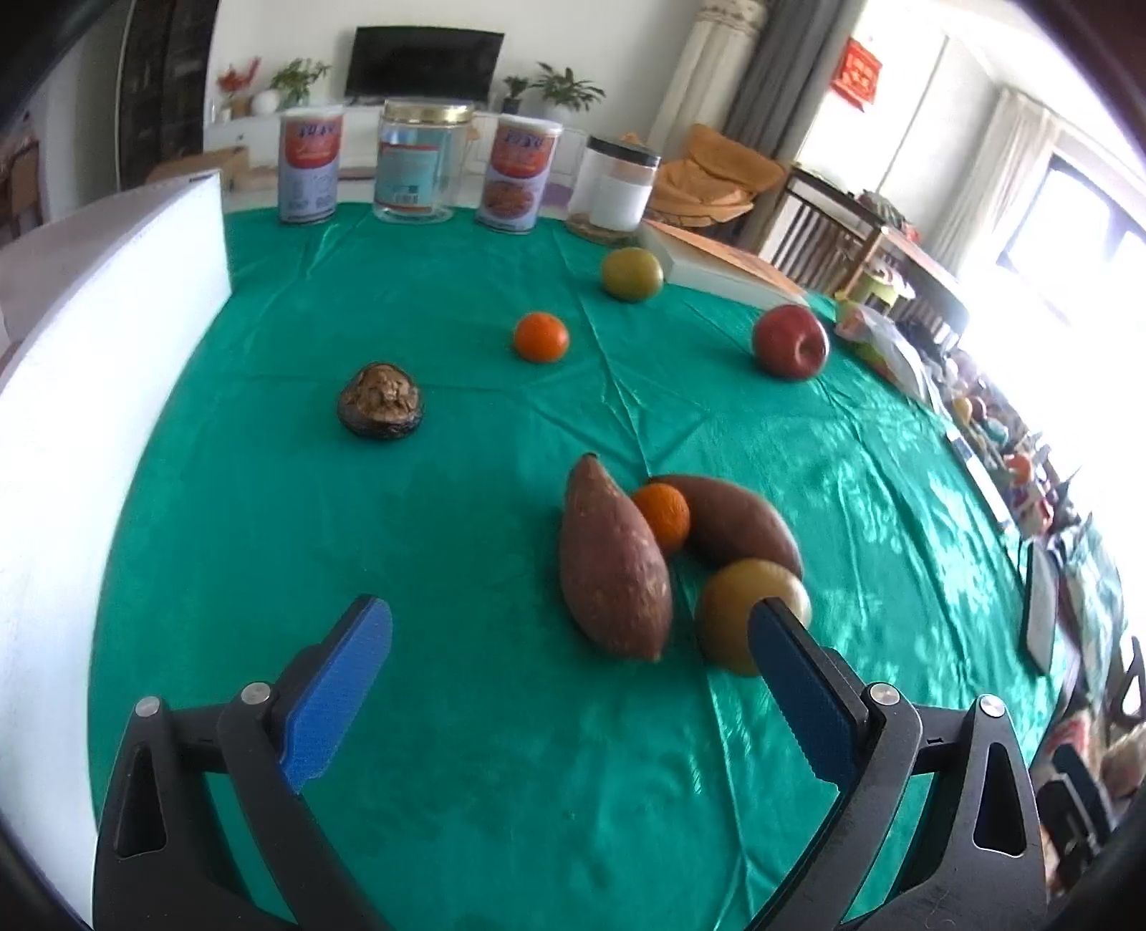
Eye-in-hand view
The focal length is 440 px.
- I need the 3D location of the red apple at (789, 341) in the camera's coordinate frame (x right, y down, z forward). What is it in metres?
= (0.181, -0.108, 0.316)
- What is the camera-relative position of the sweet potato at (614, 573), in metres, with the axes x right, y down, z forward?
= (0.016, 0.035, 0.150)
